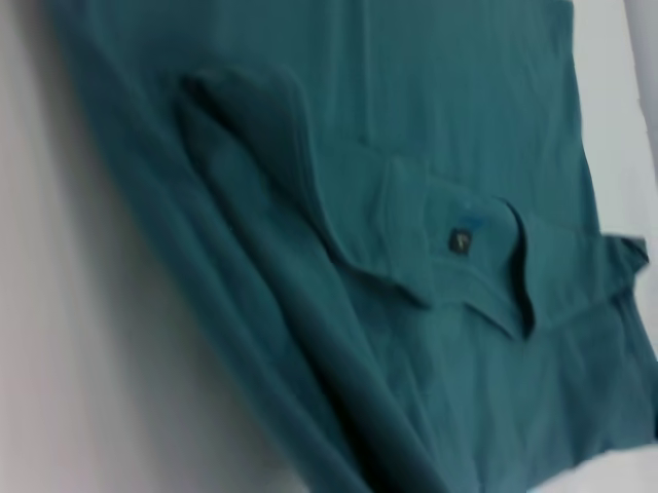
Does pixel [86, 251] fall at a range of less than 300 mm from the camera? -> Yes
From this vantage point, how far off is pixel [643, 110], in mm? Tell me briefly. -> 854 mm, roughly.
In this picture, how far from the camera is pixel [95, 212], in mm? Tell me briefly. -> 200 mm from the camera.
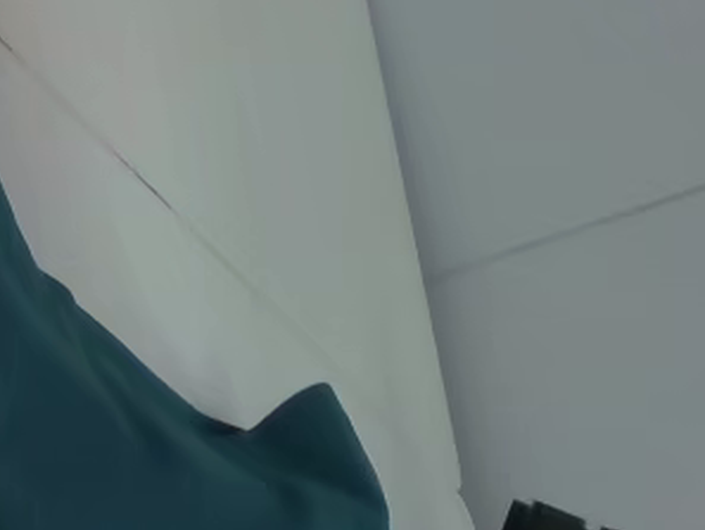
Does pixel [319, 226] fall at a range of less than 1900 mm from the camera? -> Yes
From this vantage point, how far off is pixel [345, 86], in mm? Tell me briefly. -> 1024 mm, roughly.
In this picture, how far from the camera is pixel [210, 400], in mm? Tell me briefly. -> 584 mm from the camera.
